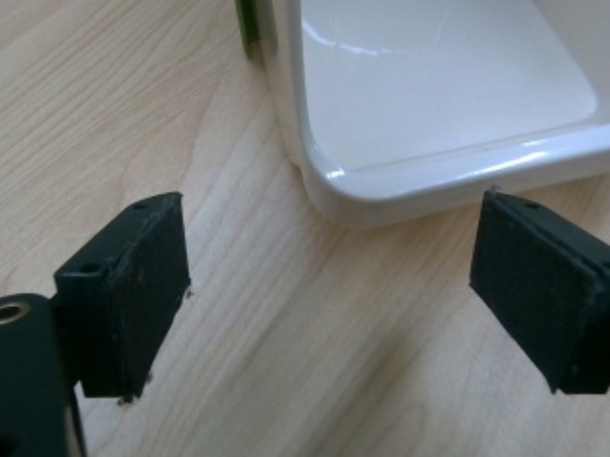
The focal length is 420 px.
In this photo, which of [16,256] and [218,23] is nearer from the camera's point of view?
[16,256]

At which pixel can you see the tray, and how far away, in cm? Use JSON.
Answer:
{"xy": [431, 143], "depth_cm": 16.2}

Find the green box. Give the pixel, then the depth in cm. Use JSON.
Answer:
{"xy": [250, 23], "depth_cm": 18.0}

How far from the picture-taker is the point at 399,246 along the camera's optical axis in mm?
145

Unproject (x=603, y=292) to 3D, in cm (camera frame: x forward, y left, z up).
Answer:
(6.8, -4.9, -1.1)

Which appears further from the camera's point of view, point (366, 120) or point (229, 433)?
point (366, 120)

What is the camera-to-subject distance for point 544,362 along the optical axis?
0.08 meters

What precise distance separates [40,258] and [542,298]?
0.15 m

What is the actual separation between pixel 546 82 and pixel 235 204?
14.1cm

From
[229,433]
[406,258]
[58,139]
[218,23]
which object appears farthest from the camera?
[218,23]

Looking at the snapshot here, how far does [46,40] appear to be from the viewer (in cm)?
19.3

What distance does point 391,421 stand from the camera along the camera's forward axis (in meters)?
0.12

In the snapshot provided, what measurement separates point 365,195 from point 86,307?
6.5cm

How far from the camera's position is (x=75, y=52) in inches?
7.47

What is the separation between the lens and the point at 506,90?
174 mm

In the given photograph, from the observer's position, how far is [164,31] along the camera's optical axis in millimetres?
195

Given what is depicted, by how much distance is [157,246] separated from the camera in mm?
85

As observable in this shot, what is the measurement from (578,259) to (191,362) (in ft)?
0.35

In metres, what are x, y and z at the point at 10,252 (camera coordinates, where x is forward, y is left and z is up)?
(0.146, 0.105, -0.008)
